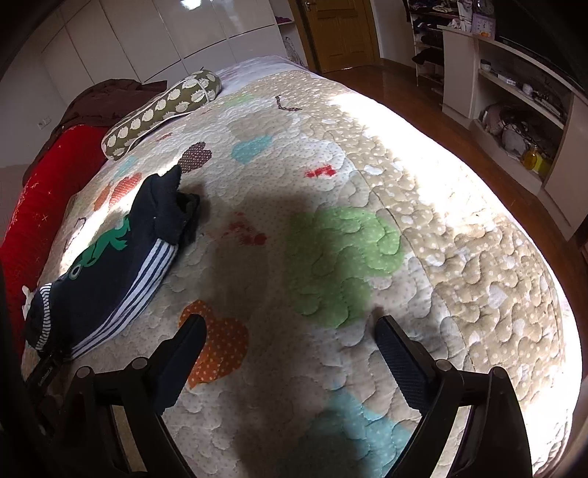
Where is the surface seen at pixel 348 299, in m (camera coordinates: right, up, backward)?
(0.034, -0.027, -0.126)

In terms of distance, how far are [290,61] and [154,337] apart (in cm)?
116.8

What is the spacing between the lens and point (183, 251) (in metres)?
0.184

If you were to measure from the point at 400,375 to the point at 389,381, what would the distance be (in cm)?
2.4

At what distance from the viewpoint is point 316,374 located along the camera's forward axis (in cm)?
10.9

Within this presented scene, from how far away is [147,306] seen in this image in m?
0.164

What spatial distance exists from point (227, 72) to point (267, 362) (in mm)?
1165

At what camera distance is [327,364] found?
0.362 feet

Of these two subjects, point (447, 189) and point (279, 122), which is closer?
point (447, 189)

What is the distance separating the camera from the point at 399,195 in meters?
0.156

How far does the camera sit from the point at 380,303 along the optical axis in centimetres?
12.0

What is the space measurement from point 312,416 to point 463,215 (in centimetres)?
17.2

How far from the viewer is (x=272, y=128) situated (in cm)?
25.5

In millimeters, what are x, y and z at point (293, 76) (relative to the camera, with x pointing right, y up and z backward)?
(8, 395, -392)

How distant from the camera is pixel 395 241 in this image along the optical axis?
0.454 feet

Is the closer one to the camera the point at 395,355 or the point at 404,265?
the point at 395,355

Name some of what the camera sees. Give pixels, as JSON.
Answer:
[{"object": "pants", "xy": [110, 279]}]

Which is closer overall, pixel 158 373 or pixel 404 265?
pixel 158 373
